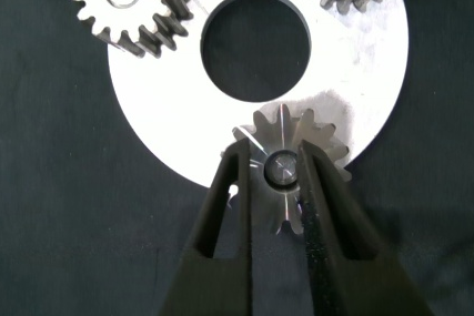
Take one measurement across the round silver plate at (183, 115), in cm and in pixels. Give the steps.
Real span ≈ 13.8 cm
Edge pixels: (111, 74), (403, 74)
Apparent span = 403 − 111 = 292 px
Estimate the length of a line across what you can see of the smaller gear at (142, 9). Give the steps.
Real span ≈ 4.4 cm
Edge pixels: (81, 9), (188, 9)
Apparent span = 188 − 81 = 107 px
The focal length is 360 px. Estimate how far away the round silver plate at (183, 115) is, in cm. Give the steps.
Depth = focal length × real span ÷ apparent span = 360 × 13.8 ÷ 292 = 17.0 cm
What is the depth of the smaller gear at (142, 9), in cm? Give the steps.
Depth = focal length × real span ÷ apparent span = 360 × 4.4 ÷ 107 = 14.8 cm
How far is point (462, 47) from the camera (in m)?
0.172
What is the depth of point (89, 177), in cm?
18.2
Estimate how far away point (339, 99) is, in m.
0.170
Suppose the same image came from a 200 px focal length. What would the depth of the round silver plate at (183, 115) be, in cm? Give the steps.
Depth = focal length × real span ÷ apparent span = 200 × 13.8 ÷ 292 = 9.5 cm
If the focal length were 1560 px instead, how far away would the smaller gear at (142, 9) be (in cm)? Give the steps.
Depth = focal length × real span ÷ apparent span = 1560 × 4.4 ÷ 107 = 64.1 cm
